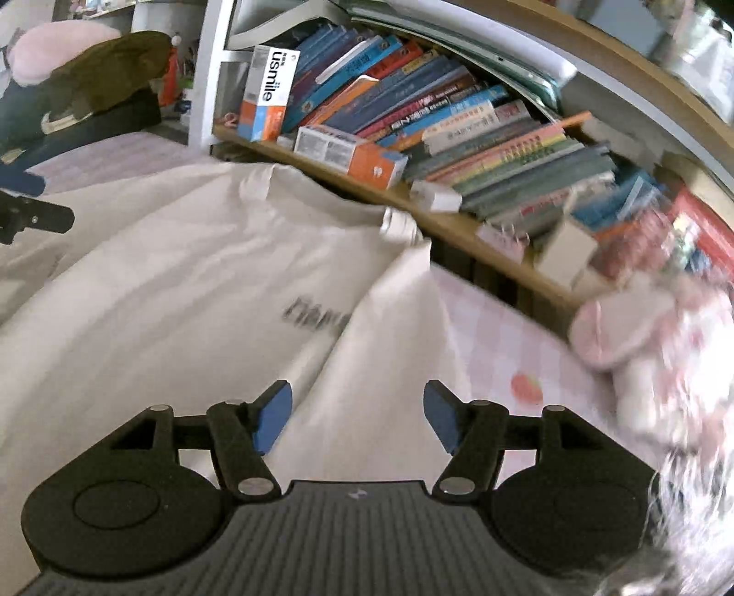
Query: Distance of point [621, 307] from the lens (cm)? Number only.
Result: 29.0
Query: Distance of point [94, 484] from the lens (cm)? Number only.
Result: 4.5
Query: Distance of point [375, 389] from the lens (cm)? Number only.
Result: 23.9
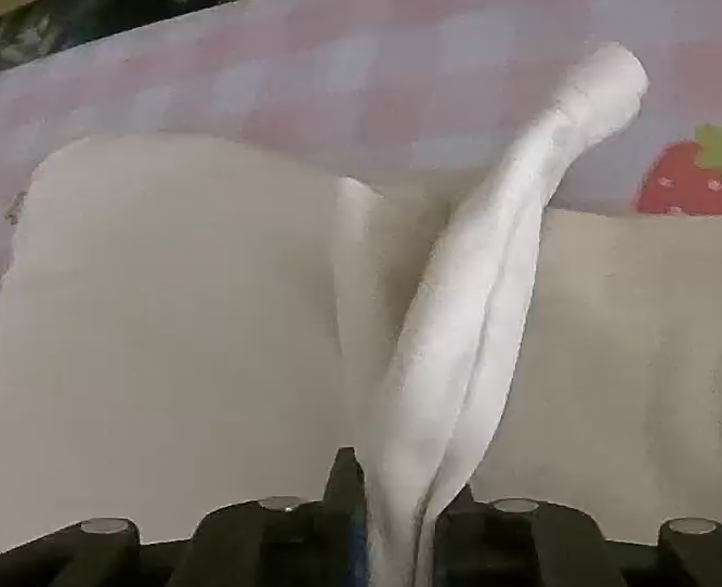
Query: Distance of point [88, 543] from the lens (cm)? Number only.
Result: 8.4
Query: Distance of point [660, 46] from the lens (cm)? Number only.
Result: 21.4
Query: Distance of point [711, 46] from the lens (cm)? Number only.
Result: 20.5
